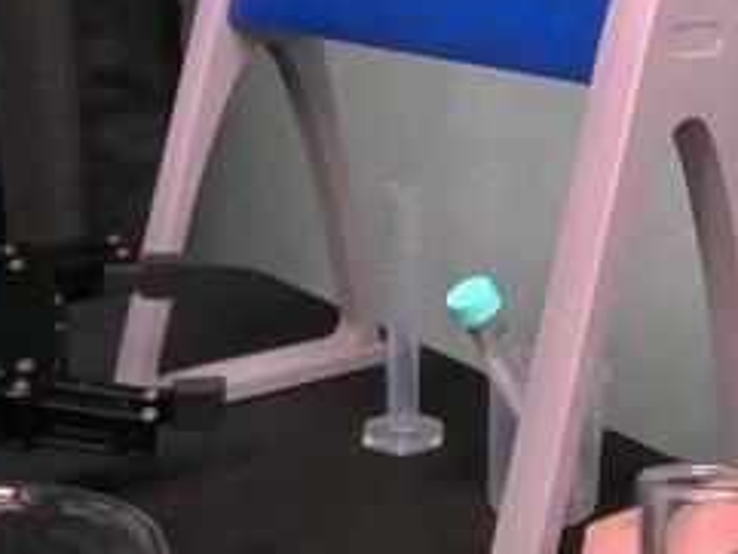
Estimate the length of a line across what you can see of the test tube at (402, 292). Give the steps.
Real size ~ 13.7 cm
Edges: (402, 182), (402, 454)
Size in pixels = 454 - 182 = 272 px
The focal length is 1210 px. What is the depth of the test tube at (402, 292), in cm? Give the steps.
Distance = focal length * real size / size in pixels = 1210 * 13.7 / 272 = 60.9 cm
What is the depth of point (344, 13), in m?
0.54
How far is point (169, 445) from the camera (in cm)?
60.3
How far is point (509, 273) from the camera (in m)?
1.09
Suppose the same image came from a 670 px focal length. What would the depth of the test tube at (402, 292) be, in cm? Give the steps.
Distance = focal length * real size / size in pixels = 670 * 13.7 / 272 = 33.7 cm
